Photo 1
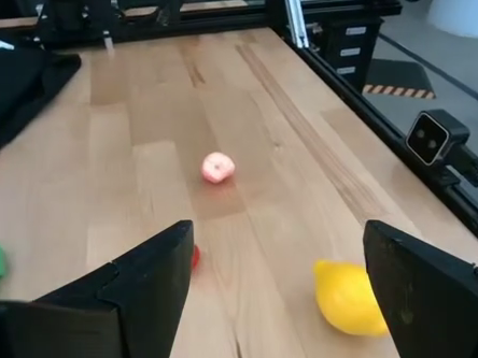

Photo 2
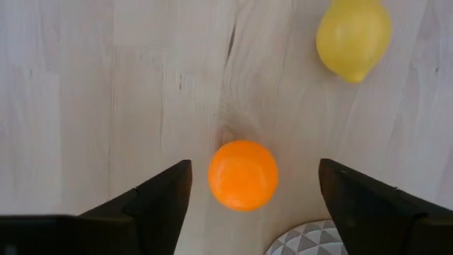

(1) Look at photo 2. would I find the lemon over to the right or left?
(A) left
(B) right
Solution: (B)
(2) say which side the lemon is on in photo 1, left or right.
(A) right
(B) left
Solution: (A)
